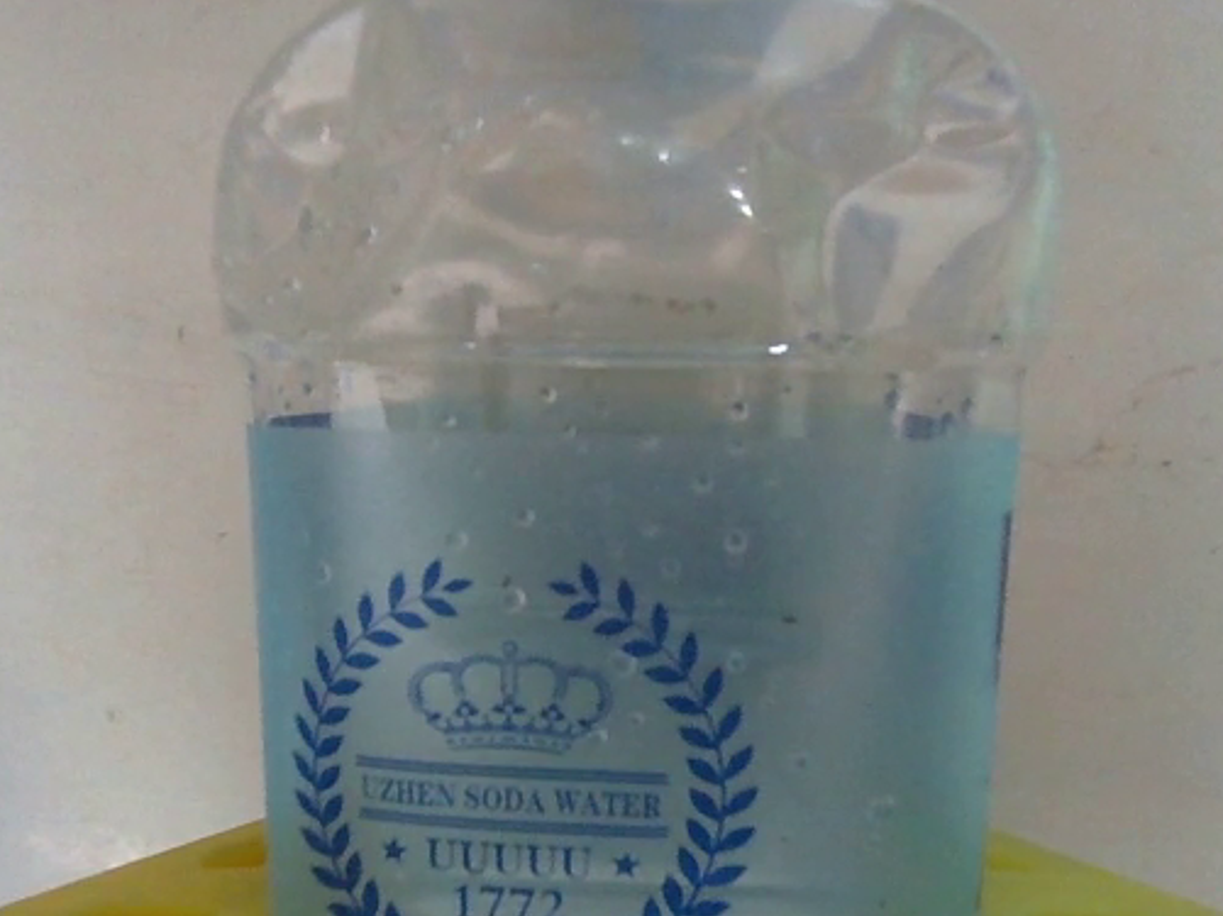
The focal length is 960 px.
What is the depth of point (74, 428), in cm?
11.7
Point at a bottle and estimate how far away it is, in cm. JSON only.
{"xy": [748, 484], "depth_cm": 5.9}
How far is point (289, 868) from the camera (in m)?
0.065
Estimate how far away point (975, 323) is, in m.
0.105
